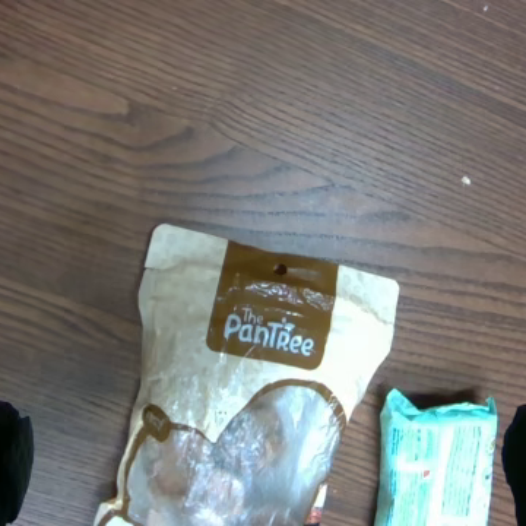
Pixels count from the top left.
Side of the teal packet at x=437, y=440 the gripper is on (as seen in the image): left
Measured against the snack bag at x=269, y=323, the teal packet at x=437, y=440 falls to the right in the image.
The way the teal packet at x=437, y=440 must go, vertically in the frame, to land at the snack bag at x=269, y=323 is up.
